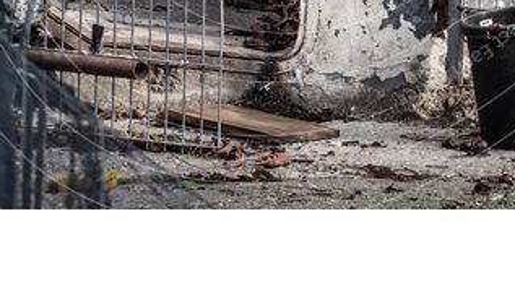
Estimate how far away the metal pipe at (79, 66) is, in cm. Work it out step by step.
Edges: (26, 57), (149, 70)
Actual size ≈ 36.9 cm
Apparent size = sqrt((149 - 26)^2 + (70 - 57)^2) = 124 px
Focal length ≈ 3290 px
Distance from the camera = focal length * actual size / apparent size = 3290 * 36.9 / 124 = 979.0 cm
